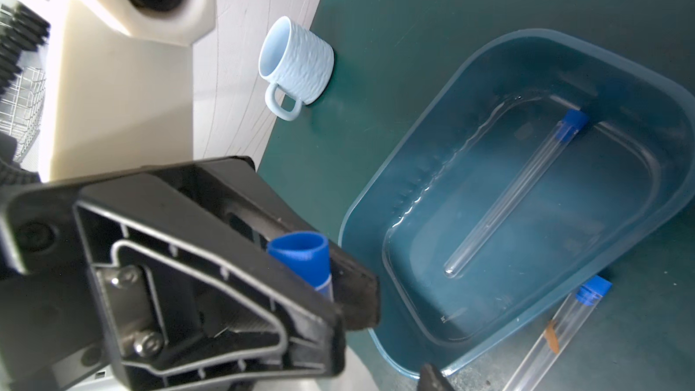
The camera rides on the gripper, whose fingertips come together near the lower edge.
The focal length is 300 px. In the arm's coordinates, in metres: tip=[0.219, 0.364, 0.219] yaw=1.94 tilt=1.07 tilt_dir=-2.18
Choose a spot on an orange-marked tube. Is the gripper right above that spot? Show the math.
Orange-marked tube: at (542, 351)
Where the gripper would land: (529, 356)
Offset right in the image ~ 0.010 m
Offset up in the image ~ 0.004 m
Image right, in the arm's axes = (cos(yaw), sin(yaw)) = (cos(1.94), sin(1.94)) = (-0.361, 0.933)
Image up, in the arm's axes = (-sin(yaw), cos(yaw)) = (-0.933, -0.361)
Move = offset right * image right + offset up * image up = 0.010 * (-0.361, 0.933) + 0.004 * (-0.933, -0.361) = (-0.007, 0.008) m
New position = tip + move = (0.219, 0.364) + (-0.007, 0.008) = (0.212, 0.372) m
Length of the move = sqrt((-0.007)**2 + 0.008**2) = 0.011 m
Lined up (within 0.02 m)? 0.011 < 0.02, so yes
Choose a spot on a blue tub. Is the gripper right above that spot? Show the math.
Blue tub: at (403, 163)
Where the gripper would land: (529, 356)
Offset right in the image ~ -0.060 m
Offset up in the image ~ 0.157 m
Image right, in the arm's axes = (cos(yaw), sin(yaw)) = (cos(1.94), sin(1.94)) = (-0.361, 0.933)
Image up, in the arm's axes = (-sin(yaw), cos(yaw)) = (-0.933, -0.361)
Move = offset right * image right + offset up * image up = -0.060 * (-0.361, 0.933) + 0.157 * (-0.933, -0.361) = (-0.125, -0.113) m
New position = tip + move = (0.219, 0.364) + (-0.125, -0.113) = (0.094, 0.251) m
Length of the move = sqrt((-0.125)**2 + (-0.113)**2) = 0.169 m
Lined up (within 0.02 m)? 0.169 >= 0.02, so no
